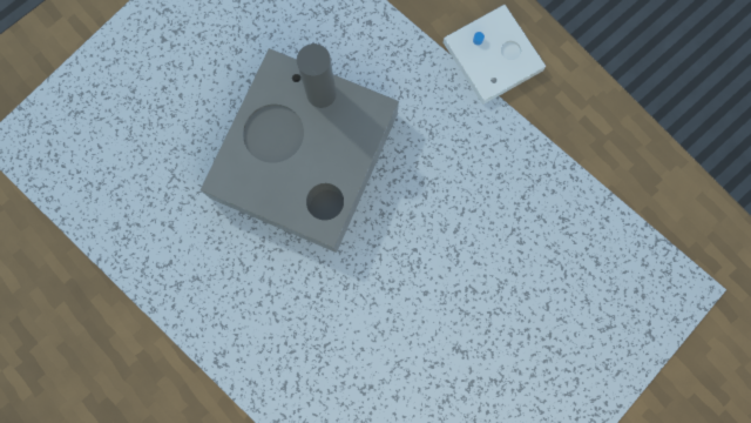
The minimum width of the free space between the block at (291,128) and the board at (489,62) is 0.07 m.
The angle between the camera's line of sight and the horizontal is 80°.
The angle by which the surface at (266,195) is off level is 0°.
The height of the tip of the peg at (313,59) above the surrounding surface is 0.07 m.
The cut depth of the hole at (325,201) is 0.03 m.
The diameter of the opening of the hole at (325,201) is 0.03 m.
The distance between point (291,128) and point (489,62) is 0.17 m.
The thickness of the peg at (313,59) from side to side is 0.02 m.
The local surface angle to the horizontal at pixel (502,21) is 0°.
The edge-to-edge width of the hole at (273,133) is 0.05 m.
